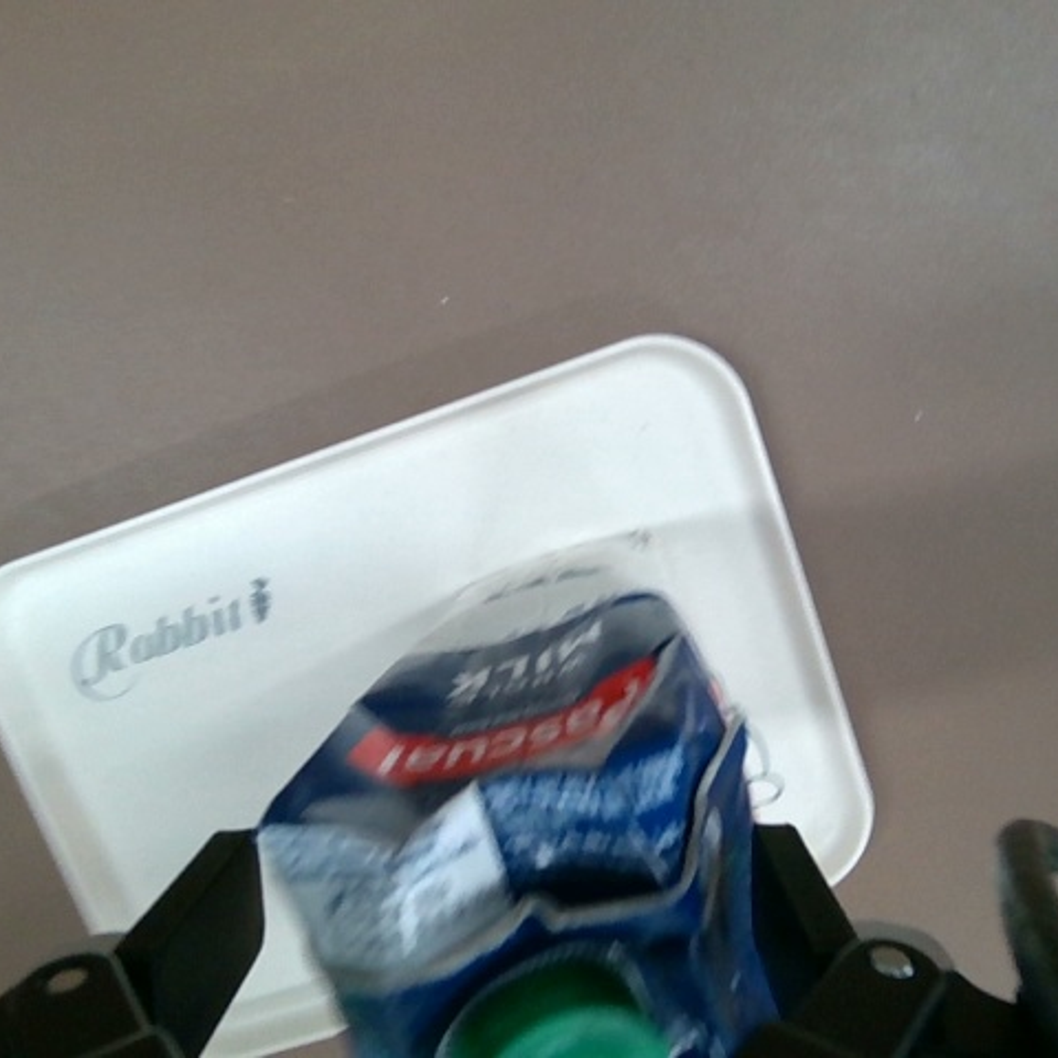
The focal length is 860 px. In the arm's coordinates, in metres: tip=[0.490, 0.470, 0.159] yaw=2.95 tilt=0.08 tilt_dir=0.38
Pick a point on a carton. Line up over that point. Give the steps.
Carton: at (503, 915)
Spot straight below the gripper: (506, 842)
Error right in the picture ≈ 0.005 m
Error up in the picture ≈ 0.014 m, after correcting for the viewing angle (in raw pixels, the point is below the landing spot)
Picture right, in the arm's axes = (cos(yaw), sin(yaw)) = (cos(2.95), sin(2.95)) = (-0.982, 0.190)
Picture up, in the arm's axes = (-sin(yaw), cos(yaw)) = (-0.190, -0.982)
Move = error right · picture right + error up · picture up = 0.005 · (-0.982, 0.190) + 0.014 · (-0.190, -0.982) = (-0.008, -0.013) m
New position = tip + move = (0.490, 0.470) + (-0.008, -0.013) = (0.482, 0.457) m
Length of the move = √((-0.008)² + (-0.013)²) = 0.015 m
Already lined up (within 0.02 m)? 0.015 < 0.02, so yes
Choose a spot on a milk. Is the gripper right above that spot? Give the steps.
Milk: at (534, 792)
Spot straight below the gripper: (506, 842)
Error right in the picture ≈ 0.010 m
Error up in the picture ≈ 0.032 m
Picture right, in the arm's axes = (cos(yaw), sin(yaw)) = (cos(2.95), sin(2.95)) = (-0.982, 0.190)
Picture up, in the arm's axes = (-sin(yaw), cos(yaw)) = (-0.190, -0.982)
Move = error right · picture right + error up · picture up = 0.010 · (-0.982, 0.190) + 0.032 · (-0.190, -0.982) = (-0.016, -0.030) m
New position = tip + move = (0.490, 0.470) + (-0.016, -0.030) = (0.474, 0.440) m
Length of the move = √((-0.016)² + (-0.030)²) = 0.034 m
Lined up (within 0.02 m)? 0.034 ≥ 0.02, so no
